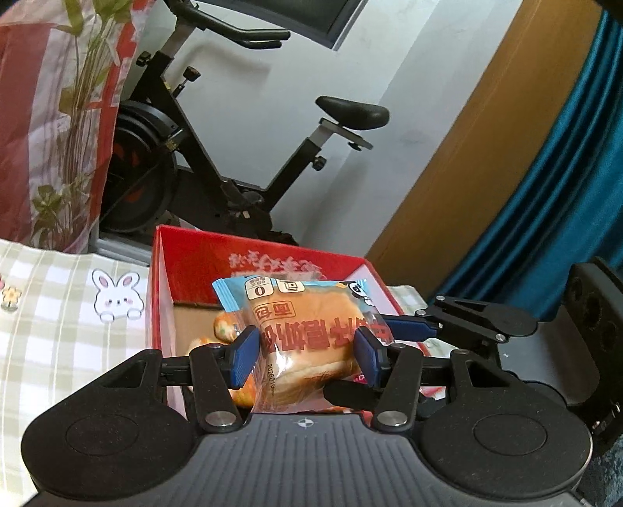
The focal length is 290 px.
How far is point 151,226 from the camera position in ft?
3.591

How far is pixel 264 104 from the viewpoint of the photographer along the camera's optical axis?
3.408ft

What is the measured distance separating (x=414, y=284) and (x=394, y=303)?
57.6 cm

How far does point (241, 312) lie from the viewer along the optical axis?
16.7 centimetres

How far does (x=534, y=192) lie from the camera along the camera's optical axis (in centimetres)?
69.9

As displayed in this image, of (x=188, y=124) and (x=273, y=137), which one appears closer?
(x=188, y=124)

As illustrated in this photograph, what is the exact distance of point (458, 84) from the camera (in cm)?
66.4

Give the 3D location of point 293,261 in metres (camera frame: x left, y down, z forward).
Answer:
(0.018, -0.003, 0.386)

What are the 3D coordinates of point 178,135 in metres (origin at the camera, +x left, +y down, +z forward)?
(0.411, -0.409, 0.803)

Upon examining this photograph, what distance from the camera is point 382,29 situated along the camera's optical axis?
34.64 inches

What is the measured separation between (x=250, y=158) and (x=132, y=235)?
591 mm

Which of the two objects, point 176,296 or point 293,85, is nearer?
point 176,296

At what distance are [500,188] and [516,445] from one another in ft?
2.960

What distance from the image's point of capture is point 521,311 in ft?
0.587

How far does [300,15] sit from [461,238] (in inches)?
43.75

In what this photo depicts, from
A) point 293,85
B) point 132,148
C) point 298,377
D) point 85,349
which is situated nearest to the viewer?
point 298,377

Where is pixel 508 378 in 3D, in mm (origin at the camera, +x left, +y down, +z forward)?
(-62, 35, 68)

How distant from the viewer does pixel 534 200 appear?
711 mm

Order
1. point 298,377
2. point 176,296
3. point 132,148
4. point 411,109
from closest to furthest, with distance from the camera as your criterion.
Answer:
point 298,377
point 176,296
point 132,148
point 411,109

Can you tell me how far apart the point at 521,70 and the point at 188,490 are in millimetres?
933

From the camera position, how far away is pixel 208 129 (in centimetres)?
105.3

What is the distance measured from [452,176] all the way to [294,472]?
79.7 cm

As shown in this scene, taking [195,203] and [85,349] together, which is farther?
[195,203]
